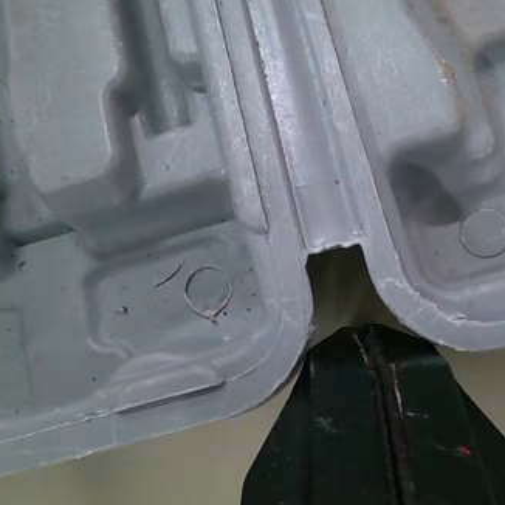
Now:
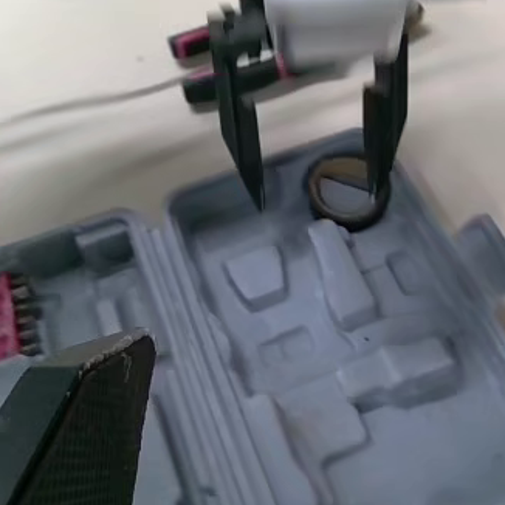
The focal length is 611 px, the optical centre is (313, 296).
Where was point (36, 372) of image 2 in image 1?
on the gripper
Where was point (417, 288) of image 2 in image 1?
out of view
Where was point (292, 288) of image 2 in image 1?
out of view
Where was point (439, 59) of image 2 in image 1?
out of view
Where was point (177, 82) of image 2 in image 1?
out of view
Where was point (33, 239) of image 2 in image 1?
out of view
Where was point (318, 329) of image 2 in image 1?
out of view
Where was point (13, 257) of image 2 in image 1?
out of view
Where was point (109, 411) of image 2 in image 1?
on the gripper
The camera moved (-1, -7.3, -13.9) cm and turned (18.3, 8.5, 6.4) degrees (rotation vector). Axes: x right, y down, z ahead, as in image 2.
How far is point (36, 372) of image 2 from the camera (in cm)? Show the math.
Same point in image 1: it moves with the camera, so can't triangulate
Depth ≈ 7.5 cm
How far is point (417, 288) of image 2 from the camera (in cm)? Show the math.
Same point in image 1: out of view, so can't triangulate
Depth ≈ 28.2 cm
